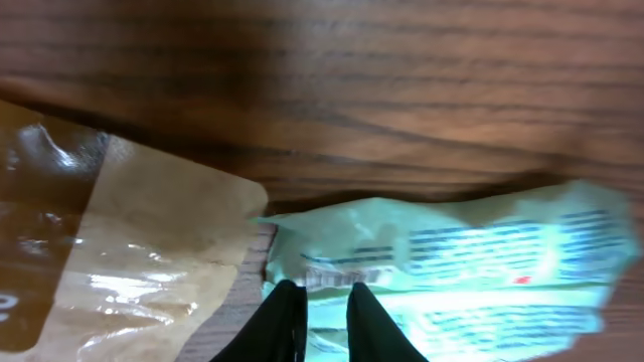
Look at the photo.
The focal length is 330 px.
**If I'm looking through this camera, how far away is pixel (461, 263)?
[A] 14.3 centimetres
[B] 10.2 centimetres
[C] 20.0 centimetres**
[B] 10.2 centimetres

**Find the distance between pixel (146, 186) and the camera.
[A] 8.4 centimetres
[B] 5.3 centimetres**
[A] 8.4 centimetres

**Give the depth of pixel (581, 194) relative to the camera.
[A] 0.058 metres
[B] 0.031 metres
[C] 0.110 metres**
[C] 0.110 metres

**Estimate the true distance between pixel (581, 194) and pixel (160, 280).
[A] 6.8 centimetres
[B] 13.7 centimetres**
[B] 13.7 centimetres

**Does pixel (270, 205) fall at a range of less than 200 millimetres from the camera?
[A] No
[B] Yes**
[B] Yes

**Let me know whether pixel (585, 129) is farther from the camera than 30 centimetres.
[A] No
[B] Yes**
[A] No

